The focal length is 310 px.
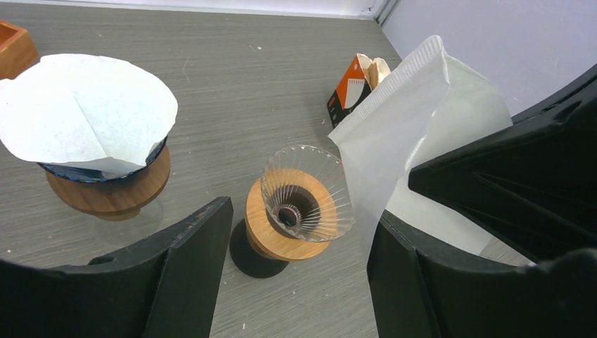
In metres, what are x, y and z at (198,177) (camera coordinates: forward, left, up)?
(0.452, 0.149, -0.010)

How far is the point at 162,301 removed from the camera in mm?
75

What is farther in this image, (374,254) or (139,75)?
(139,75)

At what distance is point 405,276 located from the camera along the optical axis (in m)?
0.086

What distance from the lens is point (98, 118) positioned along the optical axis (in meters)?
0.214

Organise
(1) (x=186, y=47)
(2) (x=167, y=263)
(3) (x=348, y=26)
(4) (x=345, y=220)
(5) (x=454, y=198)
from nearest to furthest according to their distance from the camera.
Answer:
(2) (x=167, y=263)
(5) (x=454, y=198)
(4) (x=345, y=220)
(1) (x=186, y=47)
(3) (x=348, y=26)

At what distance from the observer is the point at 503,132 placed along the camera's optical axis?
0.121 meters

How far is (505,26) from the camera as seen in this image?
2.065 feet

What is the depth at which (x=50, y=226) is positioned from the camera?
359mm

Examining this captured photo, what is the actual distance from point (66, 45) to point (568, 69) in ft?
2.873

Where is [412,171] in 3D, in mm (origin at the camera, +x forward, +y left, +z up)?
(156, -59, 0)

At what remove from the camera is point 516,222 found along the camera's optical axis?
0.428 feet

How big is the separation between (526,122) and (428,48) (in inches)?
1.84

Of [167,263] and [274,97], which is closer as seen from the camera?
[167,263]

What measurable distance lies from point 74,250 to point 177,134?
0.678 feet

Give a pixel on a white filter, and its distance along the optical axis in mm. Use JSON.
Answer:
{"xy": [91, 120], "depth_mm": 211}

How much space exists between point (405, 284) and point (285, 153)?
0.710ft

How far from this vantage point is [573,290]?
0.038 m
